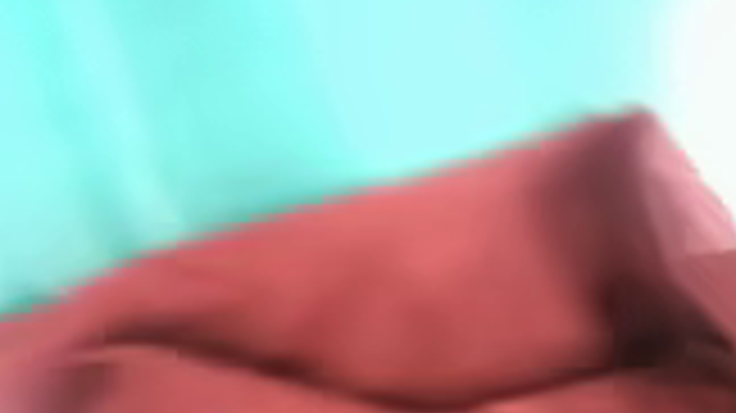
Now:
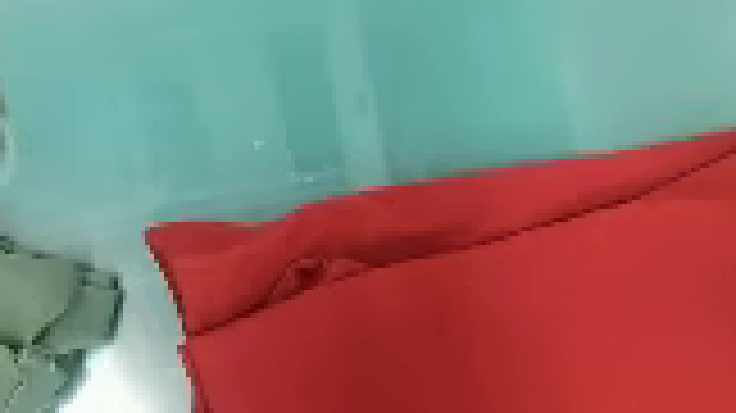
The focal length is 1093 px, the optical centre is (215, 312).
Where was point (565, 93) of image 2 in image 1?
[283, 101]
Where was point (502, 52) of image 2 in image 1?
[203, 55]
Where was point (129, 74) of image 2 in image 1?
out of view
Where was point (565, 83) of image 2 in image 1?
[282, 89]
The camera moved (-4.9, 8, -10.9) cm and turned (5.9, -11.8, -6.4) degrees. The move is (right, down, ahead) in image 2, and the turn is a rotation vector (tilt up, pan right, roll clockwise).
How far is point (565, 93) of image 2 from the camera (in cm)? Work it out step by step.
Same point in image 1: (283, 101)
Lens distortion: small
Corrected for the turn = (283, 101) rotated by (-5.9, 11.8, 6.4) degrees = (530, 232)
Parallax in y = 232 − 93 = 139 px
Pixels from centre = 232 − 312 = -80 px
Depth = (focal length × move down − pixels from centre × move ahead) ÷ parallax = (1093 × 8 − (-80) × (-10.9)) ÷ 139 = (8744 − 872) ÷ 139 = 7872 ÷ 139 = 56.6 cm
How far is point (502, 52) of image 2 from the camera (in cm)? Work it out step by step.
Same point in image 1: (203, 55)
Lens distortion: small
Corrected for the turn = (203, 55) rotated by (-5.9, 11.8, 6.4) degrees = (451, 180)
Parallax in y = 180 − 52 = 128 px
Pixels from centre = 180 − 312 = -132 px
Depth = (focal length × move down − pixels from centre × move ahead) ÷ parallax = (1093 × 8 − (-132) × (-10.9)) ÷ 128 = (8744 − 1438.8) ÷ 128 = 7305.2 ÷ 128 = 57.1 cm
